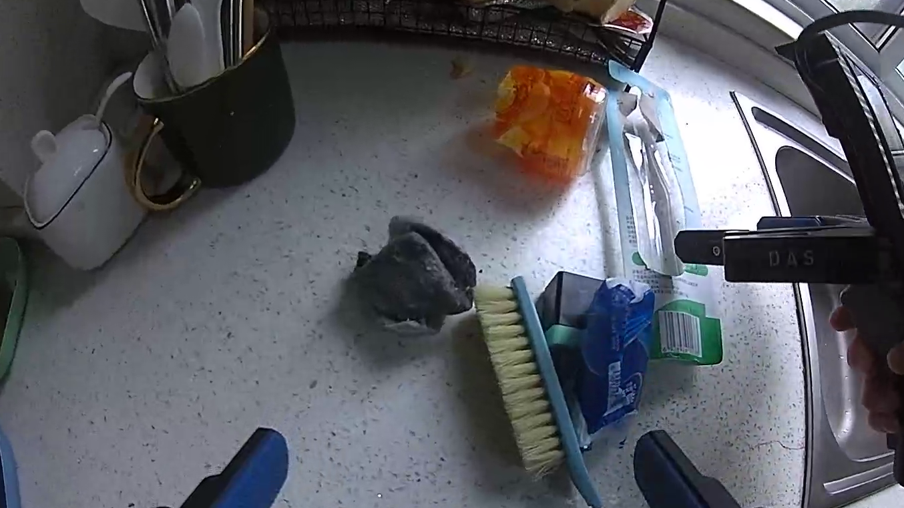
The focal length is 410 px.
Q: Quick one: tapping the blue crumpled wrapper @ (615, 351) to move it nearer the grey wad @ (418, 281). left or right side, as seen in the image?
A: right
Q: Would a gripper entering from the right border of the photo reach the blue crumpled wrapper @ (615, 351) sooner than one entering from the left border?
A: yes
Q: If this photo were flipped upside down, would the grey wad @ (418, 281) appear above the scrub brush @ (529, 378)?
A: no
